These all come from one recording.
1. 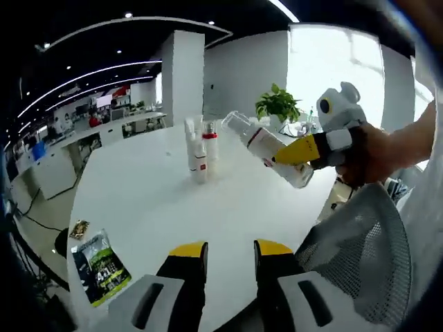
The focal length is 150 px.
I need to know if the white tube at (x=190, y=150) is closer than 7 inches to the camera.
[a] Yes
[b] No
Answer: [b]
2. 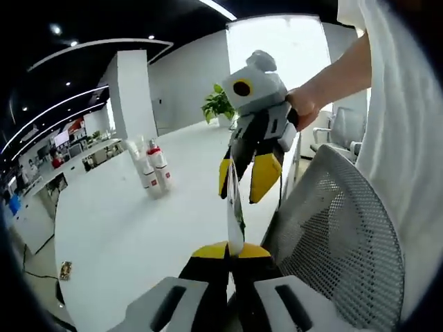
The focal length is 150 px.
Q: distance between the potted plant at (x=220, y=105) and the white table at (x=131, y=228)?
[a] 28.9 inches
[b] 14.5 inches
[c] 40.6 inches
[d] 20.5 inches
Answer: [c]
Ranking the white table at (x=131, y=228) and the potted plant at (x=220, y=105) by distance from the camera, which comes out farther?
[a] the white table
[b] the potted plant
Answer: [b]
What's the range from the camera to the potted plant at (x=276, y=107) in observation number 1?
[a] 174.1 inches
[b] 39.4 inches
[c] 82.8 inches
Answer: [b]
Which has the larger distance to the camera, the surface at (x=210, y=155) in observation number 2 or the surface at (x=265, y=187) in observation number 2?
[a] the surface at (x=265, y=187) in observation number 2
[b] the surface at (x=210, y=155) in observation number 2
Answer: [b]
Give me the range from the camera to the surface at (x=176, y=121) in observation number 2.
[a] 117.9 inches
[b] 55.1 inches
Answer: [a]
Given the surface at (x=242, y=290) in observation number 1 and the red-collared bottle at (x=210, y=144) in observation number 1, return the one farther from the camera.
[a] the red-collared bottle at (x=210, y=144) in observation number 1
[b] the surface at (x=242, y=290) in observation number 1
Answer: [a]
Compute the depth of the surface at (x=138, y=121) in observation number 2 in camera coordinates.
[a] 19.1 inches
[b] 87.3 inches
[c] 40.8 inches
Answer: [b]
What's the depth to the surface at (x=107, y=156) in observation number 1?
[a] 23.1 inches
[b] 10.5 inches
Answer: [a]
